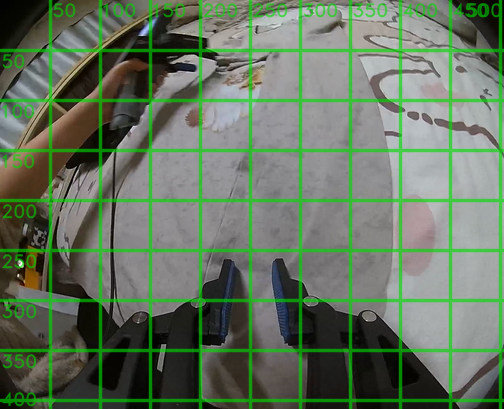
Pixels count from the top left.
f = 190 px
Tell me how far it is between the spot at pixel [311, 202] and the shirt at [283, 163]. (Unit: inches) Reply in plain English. I get 1.4 inches.
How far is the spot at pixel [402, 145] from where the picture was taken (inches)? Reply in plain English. I'd say 3.8 inches.
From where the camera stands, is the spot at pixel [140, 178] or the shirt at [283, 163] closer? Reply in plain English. The shirt at [283, 163] is closer.
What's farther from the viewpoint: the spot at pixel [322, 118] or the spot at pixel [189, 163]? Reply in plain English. The spot at pixel [189, 163] sits farther back.
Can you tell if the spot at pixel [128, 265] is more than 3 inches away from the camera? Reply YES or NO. YES
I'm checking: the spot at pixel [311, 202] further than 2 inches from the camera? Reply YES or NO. YES
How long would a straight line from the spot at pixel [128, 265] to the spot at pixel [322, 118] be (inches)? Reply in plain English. I'd say 8.6 inches.
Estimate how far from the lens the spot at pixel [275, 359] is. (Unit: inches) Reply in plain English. Roughly 3.4 inches.
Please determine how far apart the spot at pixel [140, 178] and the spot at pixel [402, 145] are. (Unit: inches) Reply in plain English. Around 10.7 inches, point to point.
